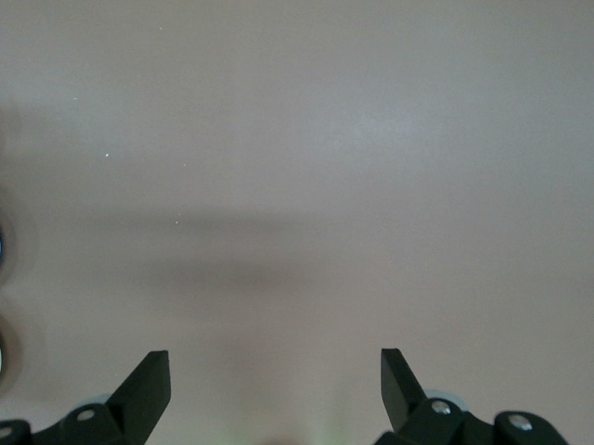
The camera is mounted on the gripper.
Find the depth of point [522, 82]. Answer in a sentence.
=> The camera depth at point [522, 82] is 547 millimeters.
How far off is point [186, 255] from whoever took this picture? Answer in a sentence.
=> The camera sees point [186, 255] at a depth of 617 millimeters.
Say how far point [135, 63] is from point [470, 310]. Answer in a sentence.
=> The Euclidean distance from point [135, 63] to point [470, 310] measures 687 millimeters.
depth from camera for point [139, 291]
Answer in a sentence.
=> The image puts point [139, 291] at a depth of 632 millimeters.
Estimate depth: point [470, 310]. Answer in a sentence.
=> The distance between the lens and point [470, 310] is 609 millimeters.
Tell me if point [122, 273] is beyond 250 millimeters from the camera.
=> yep
